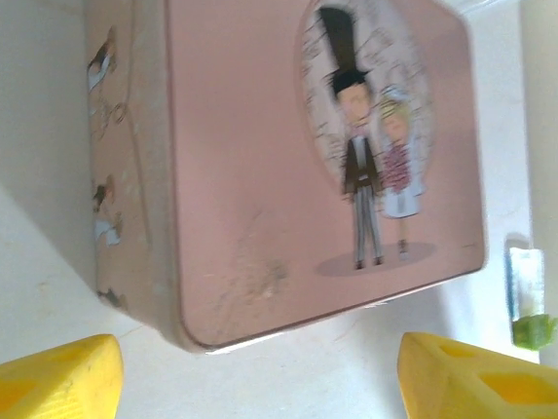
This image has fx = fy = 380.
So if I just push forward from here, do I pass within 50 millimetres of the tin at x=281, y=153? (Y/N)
Y
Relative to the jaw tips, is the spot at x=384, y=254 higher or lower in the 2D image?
Higher.
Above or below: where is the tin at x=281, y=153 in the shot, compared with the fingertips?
Above.
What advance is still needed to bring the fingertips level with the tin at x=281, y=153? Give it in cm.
About 7.5 centimetres.
